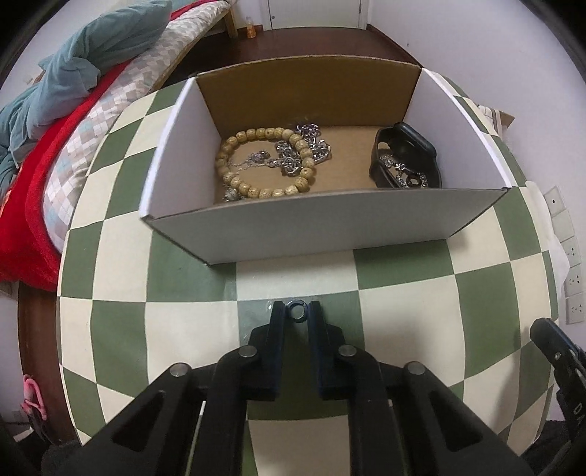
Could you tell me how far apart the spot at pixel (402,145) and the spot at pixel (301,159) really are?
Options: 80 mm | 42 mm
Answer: 80 mm
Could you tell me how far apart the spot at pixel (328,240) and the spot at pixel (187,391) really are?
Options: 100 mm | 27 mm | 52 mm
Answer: 100 mm
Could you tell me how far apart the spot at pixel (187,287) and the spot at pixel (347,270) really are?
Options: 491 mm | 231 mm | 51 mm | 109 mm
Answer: 109 mm
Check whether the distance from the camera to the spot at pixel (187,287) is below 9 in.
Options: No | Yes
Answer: Yes
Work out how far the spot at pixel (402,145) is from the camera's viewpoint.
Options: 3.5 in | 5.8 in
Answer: 5.8 in
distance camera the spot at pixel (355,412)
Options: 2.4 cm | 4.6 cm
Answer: 4.6 cm
